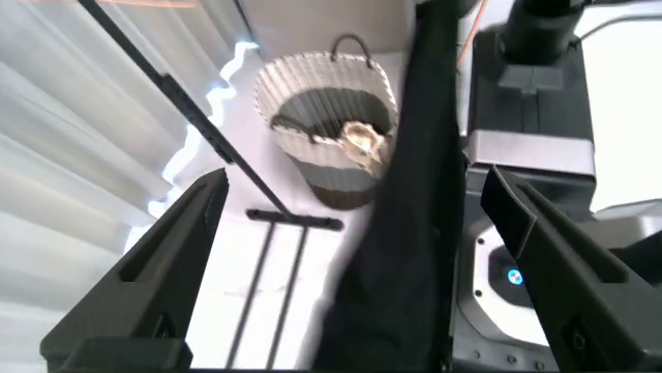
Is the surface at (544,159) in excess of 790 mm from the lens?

no

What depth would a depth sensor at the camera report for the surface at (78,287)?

I'd say 1294 mm.

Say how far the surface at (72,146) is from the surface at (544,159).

Looks like 1427 mm.

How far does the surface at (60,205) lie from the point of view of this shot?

It's about 1192 mm away.

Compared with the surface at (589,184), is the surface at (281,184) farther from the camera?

yes

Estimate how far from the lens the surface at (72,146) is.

About 1191 mm.

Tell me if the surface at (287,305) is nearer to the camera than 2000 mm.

yes

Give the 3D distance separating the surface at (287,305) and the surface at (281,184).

I get 493 mm.

